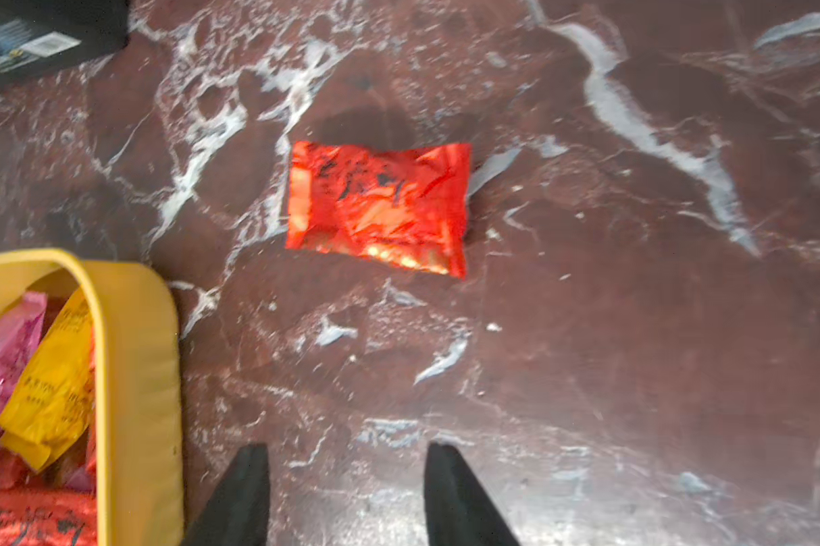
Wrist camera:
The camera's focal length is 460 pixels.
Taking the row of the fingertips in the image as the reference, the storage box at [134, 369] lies above it.
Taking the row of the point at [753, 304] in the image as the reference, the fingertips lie below it.
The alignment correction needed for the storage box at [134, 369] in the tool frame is 0.12 m to the left and 0.10 m down.
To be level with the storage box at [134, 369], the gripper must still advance 0.13 m.
